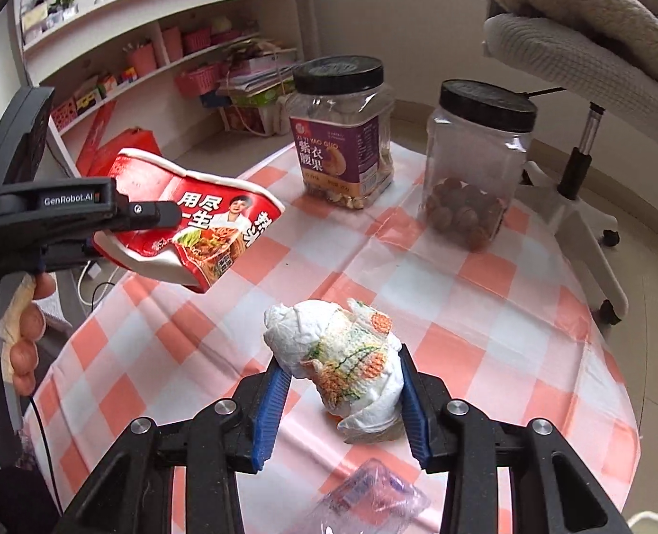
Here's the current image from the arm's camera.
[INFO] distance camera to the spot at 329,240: 32.3 centimetres
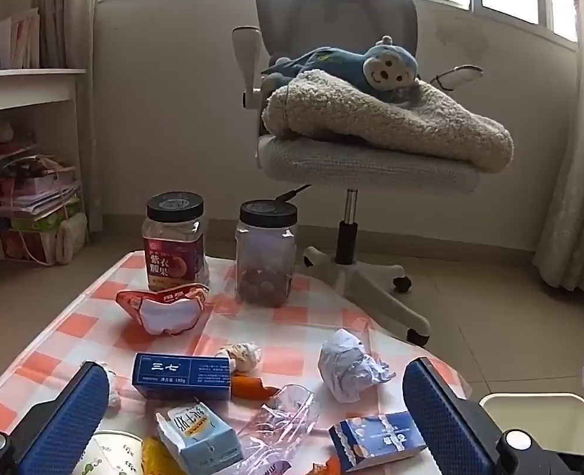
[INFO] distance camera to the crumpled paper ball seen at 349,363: 39.6 centimetres
